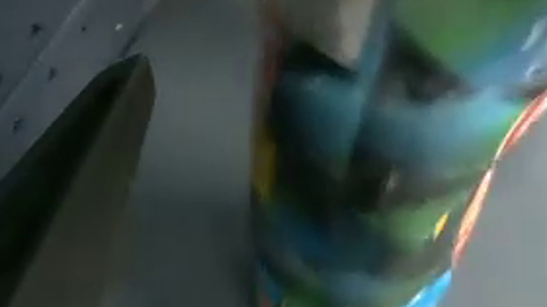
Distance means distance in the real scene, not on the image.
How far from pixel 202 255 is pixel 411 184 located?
14.9 cm

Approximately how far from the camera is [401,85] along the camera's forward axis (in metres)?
0.09

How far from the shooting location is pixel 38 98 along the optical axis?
0.809ft

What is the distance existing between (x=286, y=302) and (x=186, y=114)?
0.12 metres

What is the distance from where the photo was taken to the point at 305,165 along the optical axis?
0.12 m

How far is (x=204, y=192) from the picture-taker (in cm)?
26.3

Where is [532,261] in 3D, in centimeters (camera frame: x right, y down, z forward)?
(9.9, 4.1, 23.7)

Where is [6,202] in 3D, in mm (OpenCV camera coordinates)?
(-35, 6, 91)

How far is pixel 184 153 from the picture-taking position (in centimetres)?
27.3

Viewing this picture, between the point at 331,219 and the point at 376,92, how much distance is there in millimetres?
42

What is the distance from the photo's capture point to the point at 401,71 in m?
0.09

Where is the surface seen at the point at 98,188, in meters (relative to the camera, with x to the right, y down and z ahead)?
(-0.026, 0.005, 0.102)

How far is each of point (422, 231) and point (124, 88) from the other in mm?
64

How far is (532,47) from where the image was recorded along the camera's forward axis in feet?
0.27

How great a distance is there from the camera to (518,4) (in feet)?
0.24

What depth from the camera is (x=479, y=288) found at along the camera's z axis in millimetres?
234
